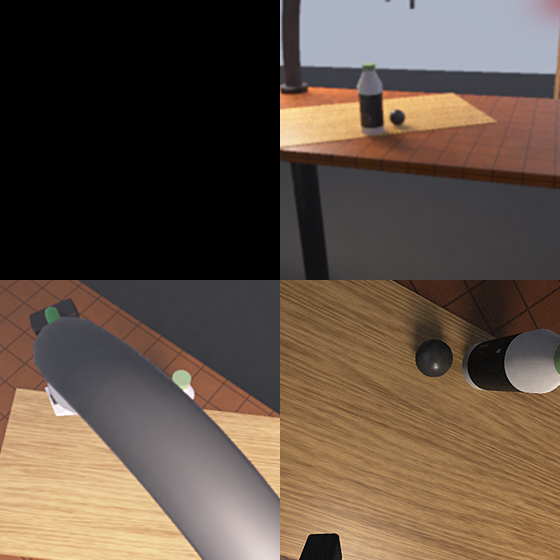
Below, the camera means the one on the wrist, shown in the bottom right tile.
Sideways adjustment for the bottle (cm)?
right by 8.4
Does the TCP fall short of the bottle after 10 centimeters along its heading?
yes
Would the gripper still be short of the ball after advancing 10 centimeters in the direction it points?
yes
